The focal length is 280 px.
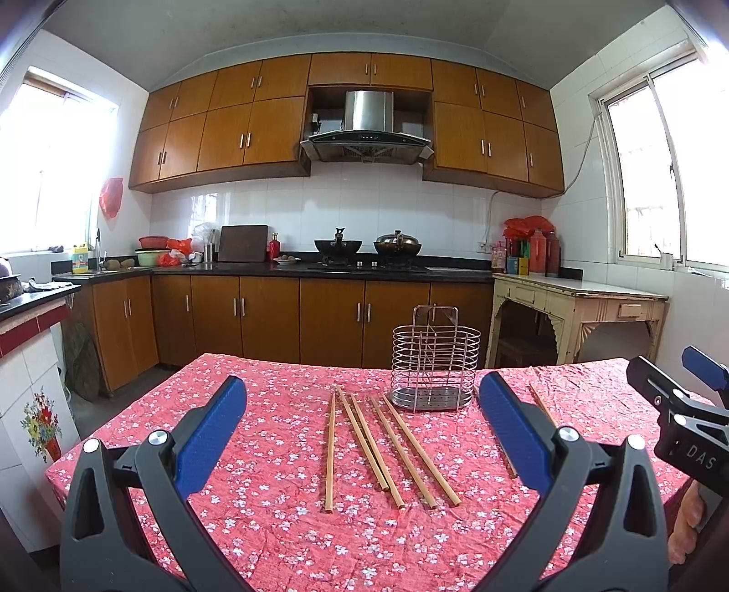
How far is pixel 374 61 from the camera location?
150.2cm

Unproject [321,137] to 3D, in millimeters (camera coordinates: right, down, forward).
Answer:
(-262, -982, 1529)

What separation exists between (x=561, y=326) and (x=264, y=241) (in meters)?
1.934

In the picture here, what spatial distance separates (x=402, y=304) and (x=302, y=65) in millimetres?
1853

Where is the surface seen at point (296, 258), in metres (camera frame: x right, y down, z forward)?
(-0.501, -0.280, 2.038)

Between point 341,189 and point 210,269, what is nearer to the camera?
point 210,269

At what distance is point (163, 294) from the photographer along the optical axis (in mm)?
1543

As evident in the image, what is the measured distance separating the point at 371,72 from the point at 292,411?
2090mm

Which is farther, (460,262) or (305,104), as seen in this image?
(460,262)

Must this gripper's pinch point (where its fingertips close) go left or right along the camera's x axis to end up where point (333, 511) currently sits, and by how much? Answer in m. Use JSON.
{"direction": "left", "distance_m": 0.030}

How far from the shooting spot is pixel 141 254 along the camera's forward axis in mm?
1729

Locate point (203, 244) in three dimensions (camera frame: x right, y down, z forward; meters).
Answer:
(-1.283, -0.411, 1.965)

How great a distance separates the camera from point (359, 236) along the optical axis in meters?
2.047

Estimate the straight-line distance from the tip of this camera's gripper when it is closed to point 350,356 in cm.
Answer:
151.8

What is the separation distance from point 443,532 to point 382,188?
208.6cm

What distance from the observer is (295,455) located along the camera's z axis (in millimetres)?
298

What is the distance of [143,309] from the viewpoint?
1.458 meters

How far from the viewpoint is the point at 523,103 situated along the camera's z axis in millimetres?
1540

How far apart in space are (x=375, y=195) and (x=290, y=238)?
720 millimetres

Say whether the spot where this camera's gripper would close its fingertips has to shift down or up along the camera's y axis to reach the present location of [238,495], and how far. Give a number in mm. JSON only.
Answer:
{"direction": "down", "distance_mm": 171}

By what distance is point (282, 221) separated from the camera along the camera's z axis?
79.86 inches

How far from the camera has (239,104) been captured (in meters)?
1.543

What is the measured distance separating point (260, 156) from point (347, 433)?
1.806 metres

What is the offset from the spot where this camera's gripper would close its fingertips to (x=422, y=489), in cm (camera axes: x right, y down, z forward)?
(6.3, 17.2, 11.4)
